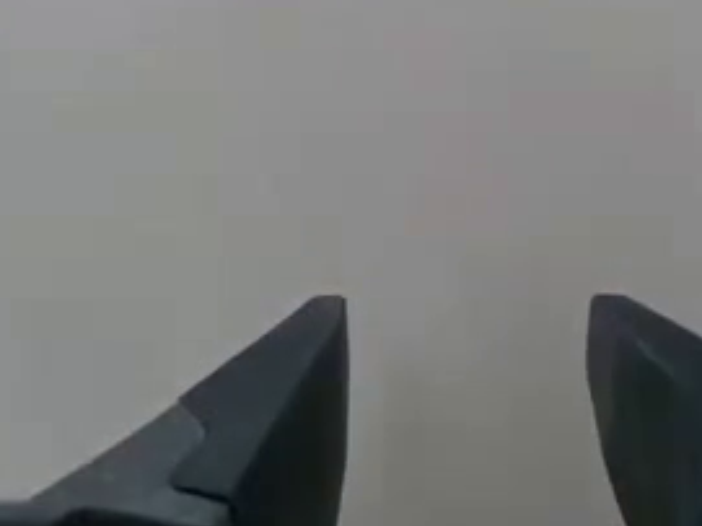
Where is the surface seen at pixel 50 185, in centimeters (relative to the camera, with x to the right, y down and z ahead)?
(-6.6, -1.7, 18.7)

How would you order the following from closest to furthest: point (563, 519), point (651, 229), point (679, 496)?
1. point (679, 496)
2. point (563, 519)
3. point (651, 229)

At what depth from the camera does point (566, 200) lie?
18.2 centimetres

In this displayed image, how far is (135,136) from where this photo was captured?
0.191 m

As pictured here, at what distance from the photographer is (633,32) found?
7.77 inches

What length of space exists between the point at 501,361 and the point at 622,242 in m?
0.038

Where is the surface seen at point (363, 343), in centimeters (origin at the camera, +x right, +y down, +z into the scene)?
(0.3, 1.6, 17.2)

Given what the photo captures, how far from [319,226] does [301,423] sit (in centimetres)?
10.6

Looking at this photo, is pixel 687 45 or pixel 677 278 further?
pixel 687 45

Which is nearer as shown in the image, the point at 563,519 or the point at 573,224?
the point at 563,519

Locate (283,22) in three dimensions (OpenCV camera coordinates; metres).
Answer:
(-0.016, -0.059, 0.201)

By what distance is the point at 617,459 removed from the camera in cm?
9.6

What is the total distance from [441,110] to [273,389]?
0.410 ft

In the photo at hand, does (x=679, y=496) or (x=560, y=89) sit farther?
(x=560, y=89)

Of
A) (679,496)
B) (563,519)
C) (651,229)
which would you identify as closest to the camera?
(679,496)

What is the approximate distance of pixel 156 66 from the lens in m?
0.197

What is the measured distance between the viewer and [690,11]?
0.653 feet

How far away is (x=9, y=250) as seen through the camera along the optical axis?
0.182m

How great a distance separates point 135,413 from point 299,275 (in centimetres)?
4.2

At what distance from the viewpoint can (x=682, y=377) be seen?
79 mm

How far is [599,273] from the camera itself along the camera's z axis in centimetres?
17.6

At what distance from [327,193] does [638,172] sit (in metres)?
0.069

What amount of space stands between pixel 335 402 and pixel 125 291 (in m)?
0.094
